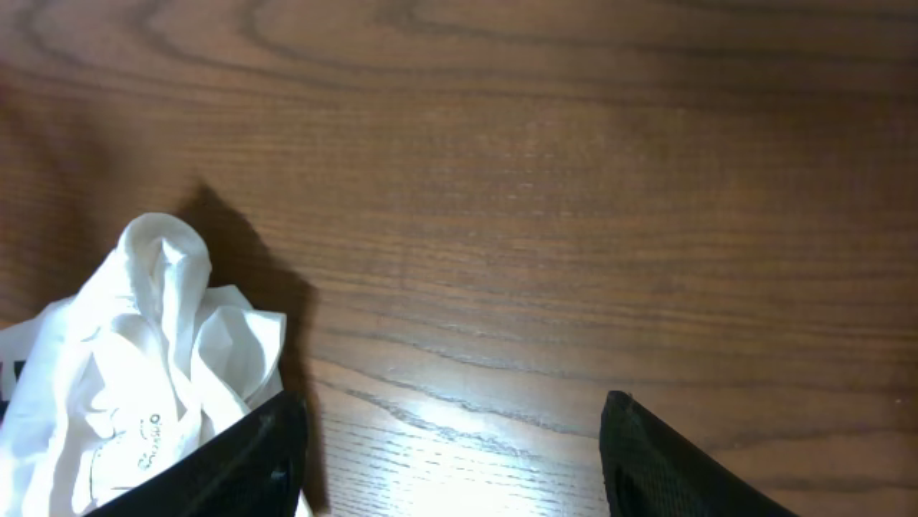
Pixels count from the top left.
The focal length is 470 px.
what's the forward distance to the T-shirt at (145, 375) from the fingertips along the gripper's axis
0.132 m
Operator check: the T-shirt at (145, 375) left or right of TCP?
Left
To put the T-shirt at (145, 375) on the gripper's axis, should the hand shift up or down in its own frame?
Down
